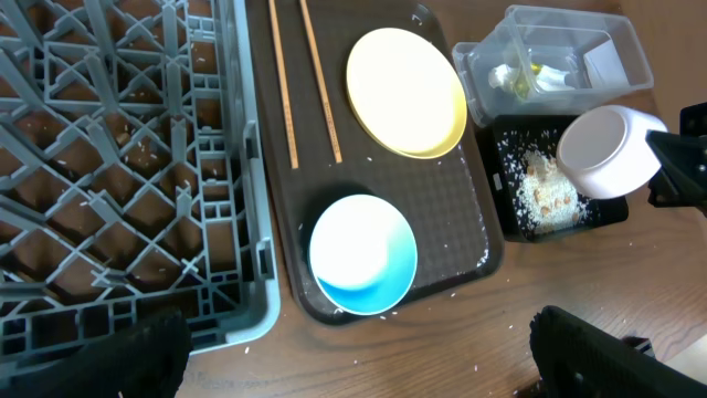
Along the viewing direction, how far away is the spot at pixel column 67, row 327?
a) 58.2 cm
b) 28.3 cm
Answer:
b) 28.3 cm
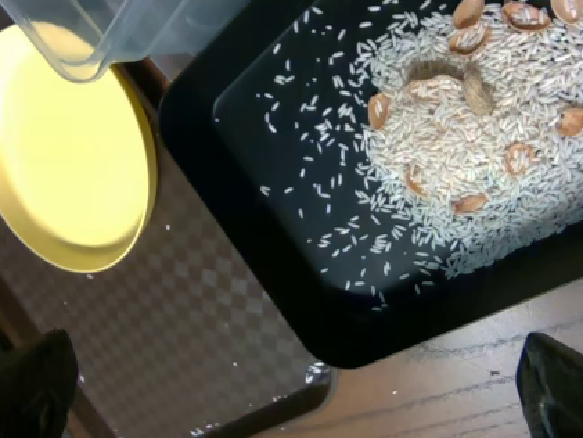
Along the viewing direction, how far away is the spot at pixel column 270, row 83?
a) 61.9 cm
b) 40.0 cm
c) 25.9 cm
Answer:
c) 25.9 cm
